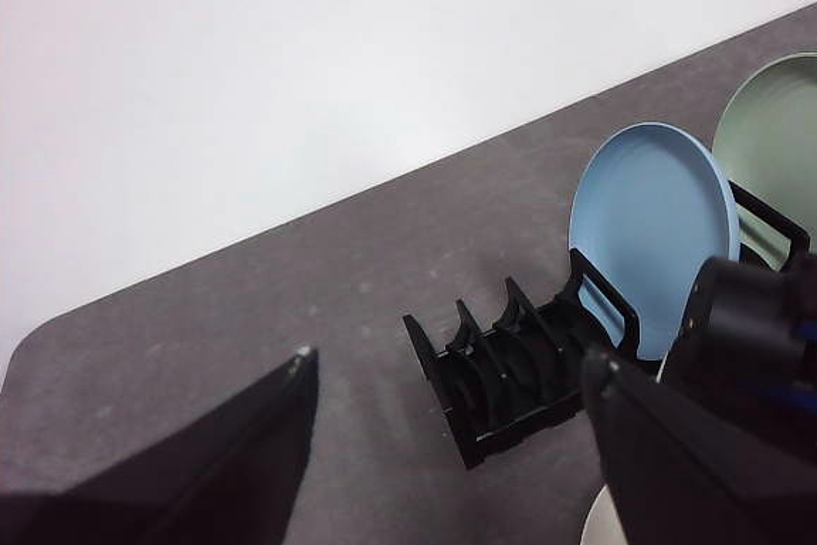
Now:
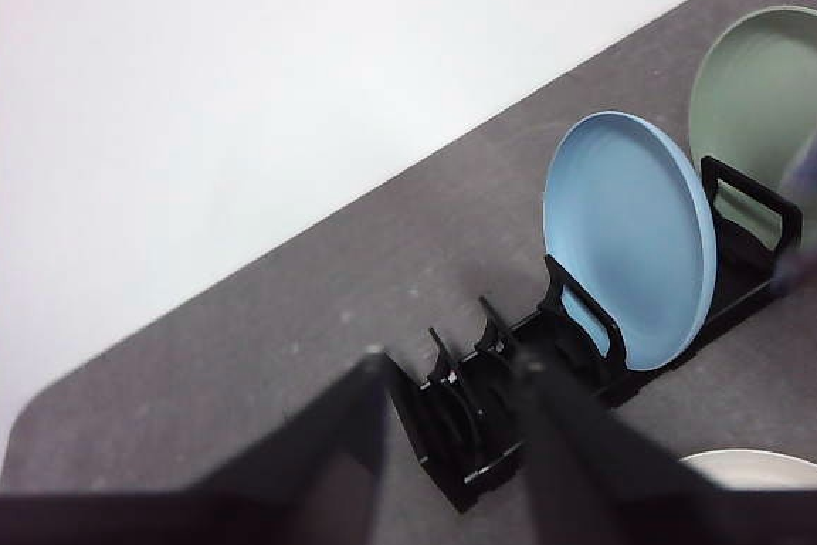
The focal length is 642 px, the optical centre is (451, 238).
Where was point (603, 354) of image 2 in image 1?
[615, 343]
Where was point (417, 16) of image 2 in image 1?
[468, 20]
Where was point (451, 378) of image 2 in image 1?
[468, 350]
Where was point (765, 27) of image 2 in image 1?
[793, 71]
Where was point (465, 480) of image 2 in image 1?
[477, 439]
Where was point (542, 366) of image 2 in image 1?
on the gripper
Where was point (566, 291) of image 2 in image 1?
[585, 285]
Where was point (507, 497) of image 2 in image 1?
[512, 459]
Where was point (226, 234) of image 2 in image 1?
[253, 197]
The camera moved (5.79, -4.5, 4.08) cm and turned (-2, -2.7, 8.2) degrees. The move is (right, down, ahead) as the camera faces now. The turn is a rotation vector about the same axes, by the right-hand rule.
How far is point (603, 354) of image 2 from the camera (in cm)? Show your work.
Match in image 1: (615, 343)
Lens distortion: small
Without the rotation = (615, 343) rotated by (2, 2.7, -8.2) degrees = (659, 295)
Disparity in y = 295 - 354 = -59 px
Pixels from centre = 295 - 238 = 57 px
Depth = (focal length * move down - pixels from centre * move ahead) / disparity = (642 * (-4.5) - 57 * 4.08) / (-59) = (-2889 - 232.56) / (-59) = -3121.56 / (-59) = 52.9 cm
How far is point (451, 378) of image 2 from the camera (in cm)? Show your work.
Match in image 1: (468, 350)
Lens distortion: small
Without the rotation = (468, 350) rotated by (2, 2.7, -8.2) degrees = (512, 322)
Disparity in x = 512 - 451 = 61 px
Pixels from centre = 512 - 451 = 61 px
Depth = (focal length * move right - pixels from centre * move ahead) / disparity = (642 * 5.79 - 61 * 4.08) / 61 = (3717.18 - 248.88) / 61 = 3468.3 / 61 = 56.9 cm
